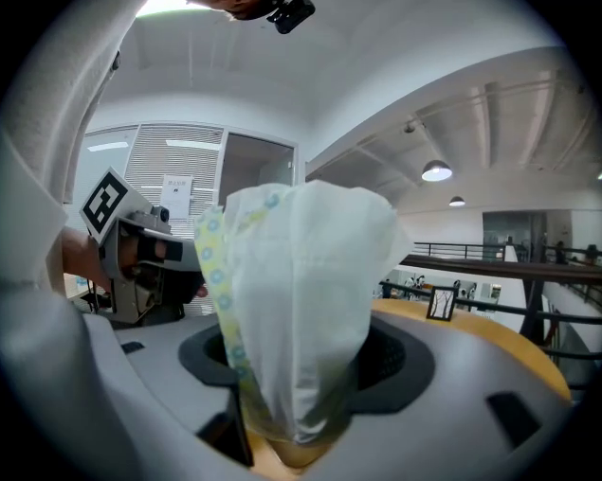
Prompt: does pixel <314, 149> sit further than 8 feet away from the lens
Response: no

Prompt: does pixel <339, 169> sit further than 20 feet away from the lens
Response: no

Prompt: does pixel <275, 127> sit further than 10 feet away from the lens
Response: no

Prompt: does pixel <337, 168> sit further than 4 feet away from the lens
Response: yes

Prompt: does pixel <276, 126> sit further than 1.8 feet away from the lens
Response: yes

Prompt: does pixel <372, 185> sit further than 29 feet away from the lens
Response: no

